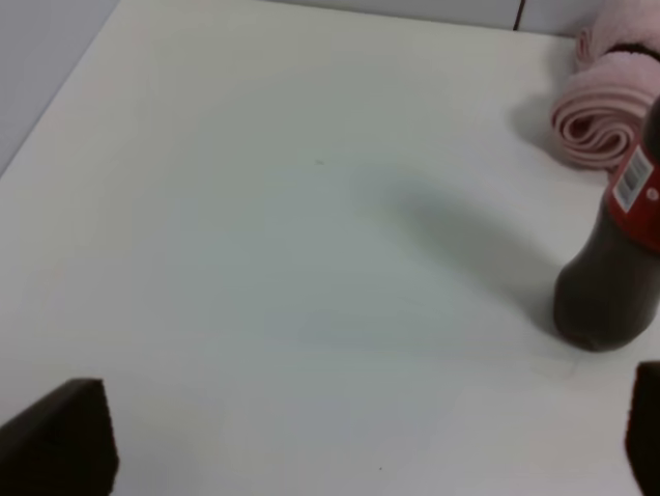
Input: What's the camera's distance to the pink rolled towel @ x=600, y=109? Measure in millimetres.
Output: Roughly 432 mm from the viewpoint.
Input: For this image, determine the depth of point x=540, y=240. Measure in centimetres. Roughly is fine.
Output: I'd estimate 43 cm.
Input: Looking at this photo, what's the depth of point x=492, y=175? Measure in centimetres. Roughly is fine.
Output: 47 cm or so.
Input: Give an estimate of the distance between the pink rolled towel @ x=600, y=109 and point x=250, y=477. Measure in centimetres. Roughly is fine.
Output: My estimate is 33 cm.
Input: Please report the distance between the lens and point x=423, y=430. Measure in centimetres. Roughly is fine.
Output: 34 cm, roughly.
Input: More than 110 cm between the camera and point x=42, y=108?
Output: Nope.
